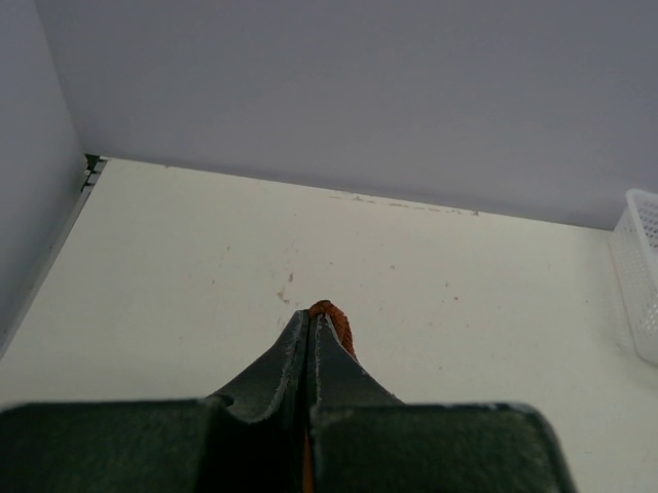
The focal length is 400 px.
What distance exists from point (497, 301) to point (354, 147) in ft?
1.110

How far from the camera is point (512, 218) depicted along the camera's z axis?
0.773 m

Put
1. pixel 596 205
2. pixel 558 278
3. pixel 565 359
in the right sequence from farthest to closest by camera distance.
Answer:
pixel 596 205 → pixel 558 278 → pixel 565 359

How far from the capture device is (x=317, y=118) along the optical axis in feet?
2.036

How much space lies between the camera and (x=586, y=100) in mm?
607

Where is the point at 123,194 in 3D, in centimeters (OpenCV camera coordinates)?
(-32.4, -8.5, 60.9)

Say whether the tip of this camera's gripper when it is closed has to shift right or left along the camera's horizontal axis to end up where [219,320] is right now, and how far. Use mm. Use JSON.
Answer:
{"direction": "left", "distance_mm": 140}

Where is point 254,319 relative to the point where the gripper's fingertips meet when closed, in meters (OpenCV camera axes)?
(-0.098, 0.067, 0.375)

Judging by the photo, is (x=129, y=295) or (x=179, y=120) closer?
(x=129, y=295)

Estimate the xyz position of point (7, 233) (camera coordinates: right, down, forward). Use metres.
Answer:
(-0.403, -0.020, 0.486)

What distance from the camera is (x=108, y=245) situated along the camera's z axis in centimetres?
54.7

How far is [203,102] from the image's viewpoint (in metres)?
0.595

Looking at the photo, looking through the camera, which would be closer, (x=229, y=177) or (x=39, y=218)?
(x=39, y=218)

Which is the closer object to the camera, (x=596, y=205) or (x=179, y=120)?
(x=179, y=120)

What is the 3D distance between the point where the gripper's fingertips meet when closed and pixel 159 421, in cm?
11.6

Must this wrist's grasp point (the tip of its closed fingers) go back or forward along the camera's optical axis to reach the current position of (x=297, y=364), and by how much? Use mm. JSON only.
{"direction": "back", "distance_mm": 54}

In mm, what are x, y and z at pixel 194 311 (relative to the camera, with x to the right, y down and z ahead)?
(-180, 79, 512)

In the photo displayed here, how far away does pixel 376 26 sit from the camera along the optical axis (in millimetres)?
520

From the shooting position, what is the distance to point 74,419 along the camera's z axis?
33 mm

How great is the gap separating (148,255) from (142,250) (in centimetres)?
1.3

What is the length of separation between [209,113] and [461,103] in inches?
15.12

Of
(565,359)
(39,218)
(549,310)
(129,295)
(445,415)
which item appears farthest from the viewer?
(549,310)

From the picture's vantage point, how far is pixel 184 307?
20.19 inches

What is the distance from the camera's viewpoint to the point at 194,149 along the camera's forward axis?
0.656 m

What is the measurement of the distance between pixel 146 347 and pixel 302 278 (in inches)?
8.68

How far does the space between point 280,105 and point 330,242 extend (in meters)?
0.223

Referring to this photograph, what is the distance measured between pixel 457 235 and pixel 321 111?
12.45 inches
